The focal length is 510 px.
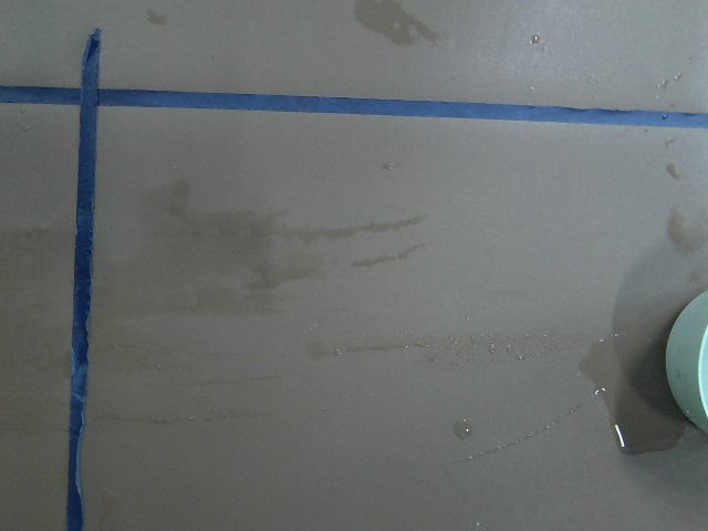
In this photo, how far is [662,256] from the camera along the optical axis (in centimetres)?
32.8

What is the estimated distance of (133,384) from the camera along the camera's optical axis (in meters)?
0.302

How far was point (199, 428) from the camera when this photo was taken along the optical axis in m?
0.304

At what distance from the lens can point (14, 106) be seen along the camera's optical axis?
30.1cm

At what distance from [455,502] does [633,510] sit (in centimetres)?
11.5

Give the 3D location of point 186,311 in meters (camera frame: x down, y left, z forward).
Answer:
(0.025, 0.100, 0.305)

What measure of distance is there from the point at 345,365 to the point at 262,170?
128 millimetres

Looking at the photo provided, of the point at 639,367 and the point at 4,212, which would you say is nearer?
the point at 4,212

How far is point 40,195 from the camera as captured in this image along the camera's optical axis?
30.1cm

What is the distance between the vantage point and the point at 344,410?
31.1cm

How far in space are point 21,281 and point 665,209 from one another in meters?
0.396

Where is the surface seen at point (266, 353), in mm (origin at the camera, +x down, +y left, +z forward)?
(51, 53, 308)

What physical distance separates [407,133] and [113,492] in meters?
0.276

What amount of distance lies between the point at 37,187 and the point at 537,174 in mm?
302

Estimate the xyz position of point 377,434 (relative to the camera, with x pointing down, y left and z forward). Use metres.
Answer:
(0.100, -0.014, 0.312)

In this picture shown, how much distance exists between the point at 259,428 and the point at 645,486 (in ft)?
0.801

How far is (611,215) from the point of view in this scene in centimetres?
32.6

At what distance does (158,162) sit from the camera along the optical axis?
30.6cm

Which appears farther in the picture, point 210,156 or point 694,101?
point 694,101

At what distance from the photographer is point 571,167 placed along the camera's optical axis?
12.78 inches
